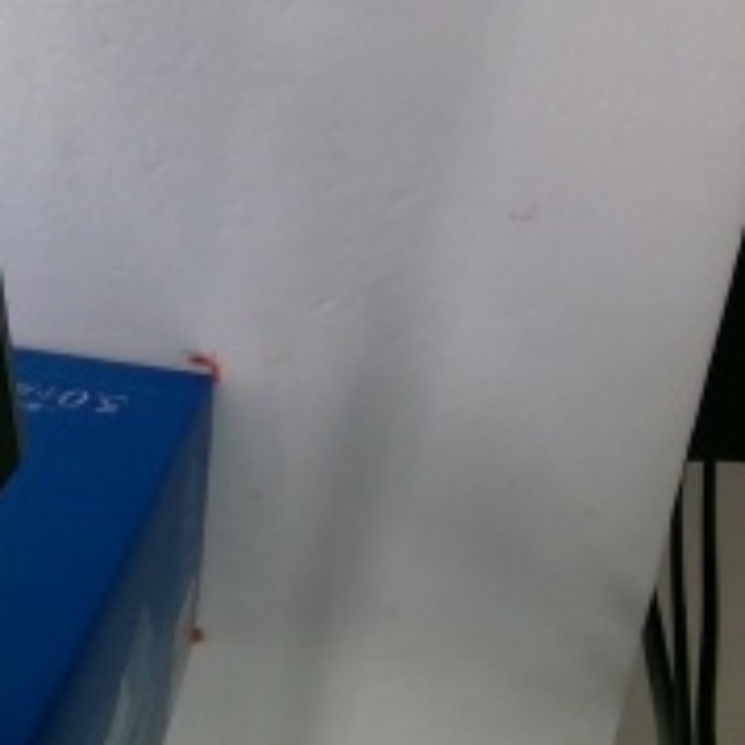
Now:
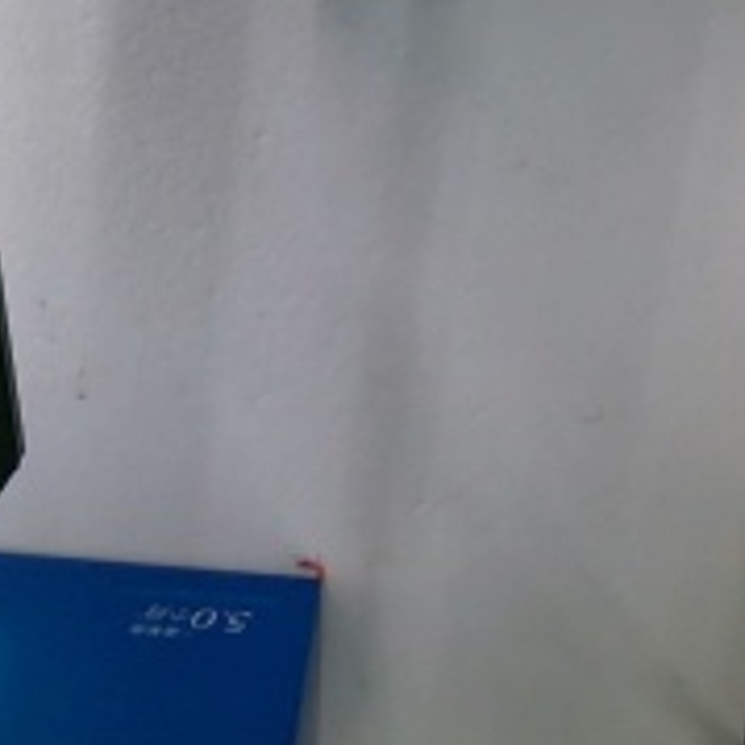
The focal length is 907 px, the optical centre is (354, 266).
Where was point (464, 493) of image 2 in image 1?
[375, 291]
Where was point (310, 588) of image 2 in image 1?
[201, 386]
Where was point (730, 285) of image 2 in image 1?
[688, 72]
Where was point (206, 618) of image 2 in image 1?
[76, 397]
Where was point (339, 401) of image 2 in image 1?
[242, 178]
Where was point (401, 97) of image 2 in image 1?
out of view
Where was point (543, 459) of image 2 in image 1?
[464, 259]
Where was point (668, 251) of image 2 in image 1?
[622, 28]
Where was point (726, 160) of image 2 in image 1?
out of view
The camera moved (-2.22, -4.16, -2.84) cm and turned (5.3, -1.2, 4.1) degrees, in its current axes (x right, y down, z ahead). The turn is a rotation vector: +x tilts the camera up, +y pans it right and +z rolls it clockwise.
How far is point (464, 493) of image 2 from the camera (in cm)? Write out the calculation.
Same point in image 1: (375, 291)
Lens distortion: small
Without the rotation = (375, 291) rotated by (-5.3, 1.2, -4.1) degrees = (399, 373)
Disparity in y = 373 - 493 = -120 px
Pixels from centre = 373 - 266 = 107 px
Depth = (focal length * move down - pixels from centre * move ahead) / disparity = (907 * (-4.16) - 107 * (-2.84)) / (-120) = (-3773.12 - (-303.88)) / (-120) = -3469.24 / (-120) = 28.9 cm
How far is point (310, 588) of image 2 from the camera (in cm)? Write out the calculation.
Same point in image 1: (201, 386)
Lens distortion: small
Without the rotation = (201, 386) rotated by (-5.3, 1.2, -4.1) degrees = (230, 482)
Disparity in y = 482 - 588 = -106 px
Pixels from centre = 482 - 266 = 216 px
Depth = (focal length * move down - pixels from centre * move ahead) / disparity = (907 * (-4.16) - 216 * (-2.84)) / (-106) = (-3773.12 - (-613.44)) / (-106) = -3159.68 / (-106) = 29.8 cm
